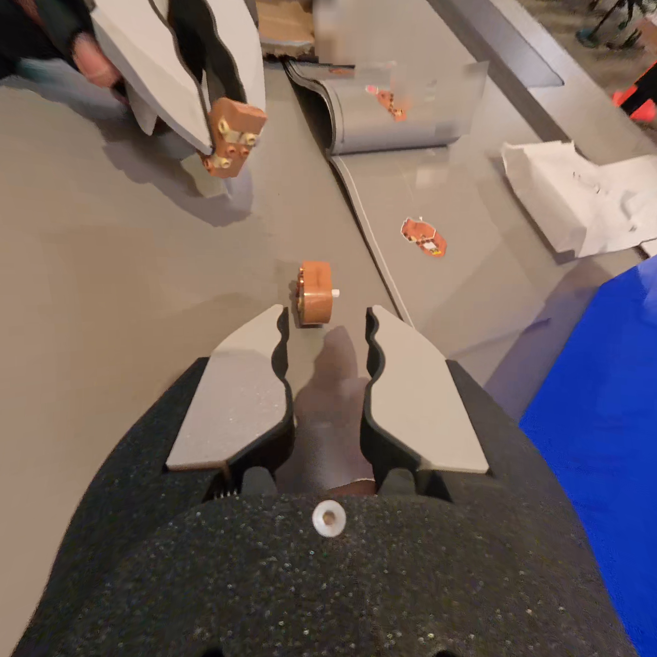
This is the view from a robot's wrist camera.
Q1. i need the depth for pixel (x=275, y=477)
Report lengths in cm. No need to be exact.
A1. 15

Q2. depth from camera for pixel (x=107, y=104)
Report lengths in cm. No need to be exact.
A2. 21

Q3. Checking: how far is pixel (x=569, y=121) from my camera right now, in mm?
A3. 341

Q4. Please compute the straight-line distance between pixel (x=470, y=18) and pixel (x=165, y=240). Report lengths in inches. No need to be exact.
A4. 21

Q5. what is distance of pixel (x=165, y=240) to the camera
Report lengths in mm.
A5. 182

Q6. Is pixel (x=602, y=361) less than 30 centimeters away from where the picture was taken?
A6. yes

